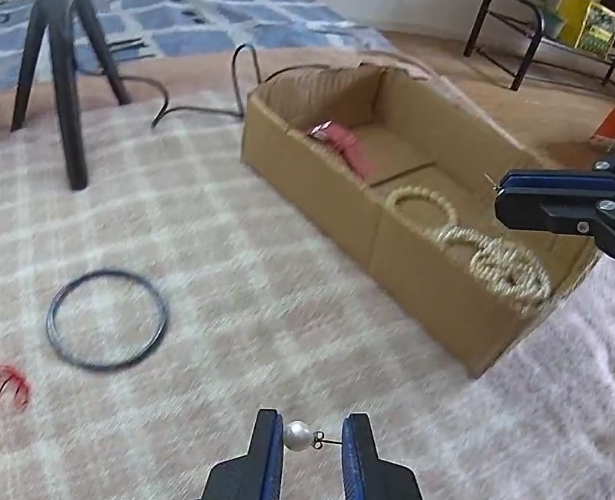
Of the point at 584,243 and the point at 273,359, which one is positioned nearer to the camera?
the point at 273,359

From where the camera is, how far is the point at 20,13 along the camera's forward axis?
67.2cm

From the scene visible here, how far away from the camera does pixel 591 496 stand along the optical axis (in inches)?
8.13

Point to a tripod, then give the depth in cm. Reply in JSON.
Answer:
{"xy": [62, 64], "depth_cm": 29.0}

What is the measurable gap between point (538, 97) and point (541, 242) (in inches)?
66.96

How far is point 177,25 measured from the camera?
2.123 feet

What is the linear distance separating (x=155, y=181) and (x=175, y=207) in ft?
0.116

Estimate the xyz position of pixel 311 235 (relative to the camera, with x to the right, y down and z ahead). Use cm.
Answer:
(0.3, -1.0, 31.7)

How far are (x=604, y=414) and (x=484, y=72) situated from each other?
5.970 feet

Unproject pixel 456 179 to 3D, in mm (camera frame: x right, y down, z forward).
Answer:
(135, -67, 403)

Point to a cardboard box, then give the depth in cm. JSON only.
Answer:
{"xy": [456, 317], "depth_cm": 24.9}

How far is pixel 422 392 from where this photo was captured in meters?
0.243

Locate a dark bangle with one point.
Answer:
[106, 321]

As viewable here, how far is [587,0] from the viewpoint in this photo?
62.25 inches

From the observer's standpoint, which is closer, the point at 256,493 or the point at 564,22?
the point at 256,493

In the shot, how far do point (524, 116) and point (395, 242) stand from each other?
1515 mm

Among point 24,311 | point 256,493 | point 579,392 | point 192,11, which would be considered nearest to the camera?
point 256,493

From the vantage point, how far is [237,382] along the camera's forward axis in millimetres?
229

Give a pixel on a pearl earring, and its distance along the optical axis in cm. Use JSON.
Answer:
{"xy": [297, 436], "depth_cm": 11.5}

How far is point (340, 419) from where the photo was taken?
22.4cm

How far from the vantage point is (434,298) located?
0.257m
